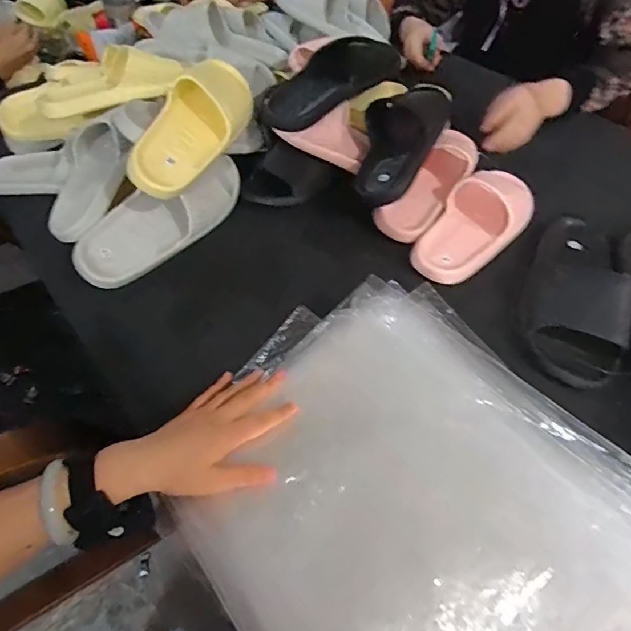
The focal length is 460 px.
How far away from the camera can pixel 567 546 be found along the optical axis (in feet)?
1.342

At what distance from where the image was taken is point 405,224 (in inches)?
26.06

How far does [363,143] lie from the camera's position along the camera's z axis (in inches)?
29.37

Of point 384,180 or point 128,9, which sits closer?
point 384,180

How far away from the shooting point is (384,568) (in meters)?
0.400

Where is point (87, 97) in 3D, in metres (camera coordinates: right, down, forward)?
(-0.350, -0.334, 0.656)

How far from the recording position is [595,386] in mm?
528

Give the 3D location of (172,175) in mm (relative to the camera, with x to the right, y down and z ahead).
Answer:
(-184, -179, 560)

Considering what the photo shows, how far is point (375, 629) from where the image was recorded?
1.226 ft

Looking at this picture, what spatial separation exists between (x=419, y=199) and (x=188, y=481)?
50.1 cm

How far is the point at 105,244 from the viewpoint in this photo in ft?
1.910

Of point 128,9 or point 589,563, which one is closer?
point 589,563

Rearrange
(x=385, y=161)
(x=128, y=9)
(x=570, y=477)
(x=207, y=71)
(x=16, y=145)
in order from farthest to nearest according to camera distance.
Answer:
(x=128, y=9)
(x=16, y=145)
(x=385, y=161)
(x=207, y=71)
(x=570, y=477)

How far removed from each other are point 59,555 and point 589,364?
1160mm

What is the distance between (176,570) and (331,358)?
33.65 inches

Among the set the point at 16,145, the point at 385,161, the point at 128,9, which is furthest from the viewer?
the point at 128,9

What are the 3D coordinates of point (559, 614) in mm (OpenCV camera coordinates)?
(188, 230, 387)

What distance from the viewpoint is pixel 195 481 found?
420 millimetres

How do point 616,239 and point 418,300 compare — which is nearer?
point 418,300

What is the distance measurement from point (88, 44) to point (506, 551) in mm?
1217

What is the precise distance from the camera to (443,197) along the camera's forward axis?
2.293ft

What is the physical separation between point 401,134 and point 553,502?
0.503 meters

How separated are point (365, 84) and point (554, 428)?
0.546 metres
